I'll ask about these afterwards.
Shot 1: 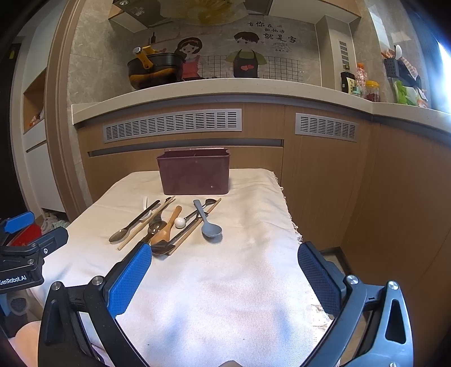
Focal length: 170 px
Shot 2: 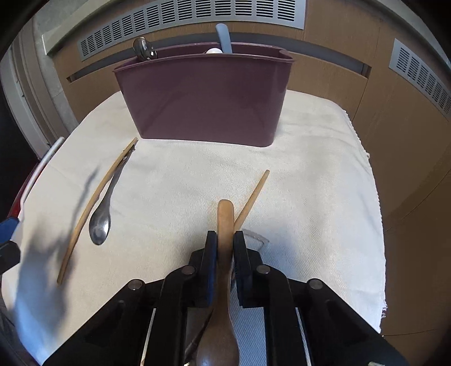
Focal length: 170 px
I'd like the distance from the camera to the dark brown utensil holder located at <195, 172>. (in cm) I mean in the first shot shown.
42.4 centimetres
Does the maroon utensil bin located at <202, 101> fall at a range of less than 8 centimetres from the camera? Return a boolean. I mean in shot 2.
false
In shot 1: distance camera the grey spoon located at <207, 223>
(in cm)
33.2 centimetres
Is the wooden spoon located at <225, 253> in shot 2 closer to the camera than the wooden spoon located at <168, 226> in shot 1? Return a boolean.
true
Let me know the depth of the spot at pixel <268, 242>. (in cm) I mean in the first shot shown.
27.6 centimetres
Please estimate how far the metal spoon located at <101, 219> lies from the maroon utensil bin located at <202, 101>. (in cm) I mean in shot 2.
15.2 centimetres
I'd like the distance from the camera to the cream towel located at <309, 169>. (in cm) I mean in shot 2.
16.5 centimetres
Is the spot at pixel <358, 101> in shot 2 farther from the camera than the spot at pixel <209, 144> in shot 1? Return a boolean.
false
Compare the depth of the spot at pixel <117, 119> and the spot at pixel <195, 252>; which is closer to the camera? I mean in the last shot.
the spot at pixel <195, 252>
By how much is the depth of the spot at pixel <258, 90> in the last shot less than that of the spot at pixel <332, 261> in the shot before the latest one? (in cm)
63.1 centimetres
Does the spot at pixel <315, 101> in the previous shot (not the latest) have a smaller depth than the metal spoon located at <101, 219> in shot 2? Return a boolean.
false
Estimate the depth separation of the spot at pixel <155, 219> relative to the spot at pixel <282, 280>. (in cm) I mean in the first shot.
14.0 centimetres
